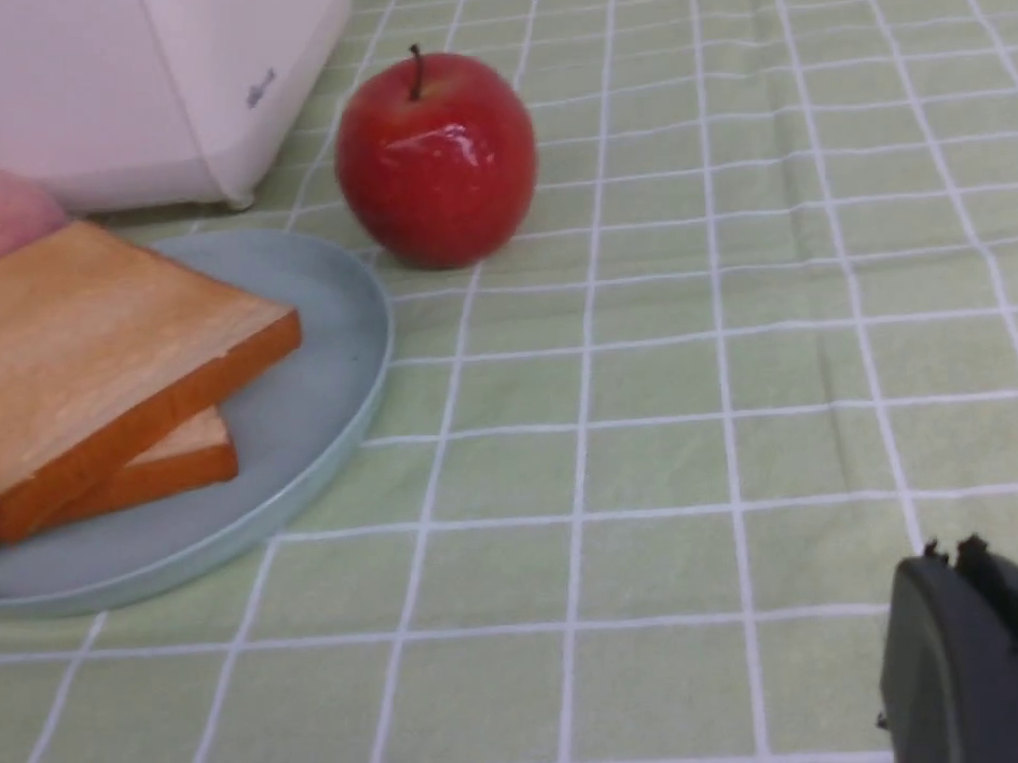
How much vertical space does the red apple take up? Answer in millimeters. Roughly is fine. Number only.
72
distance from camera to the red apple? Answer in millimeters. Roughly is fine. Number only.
358
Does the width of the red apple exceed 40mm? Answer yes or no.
Yes
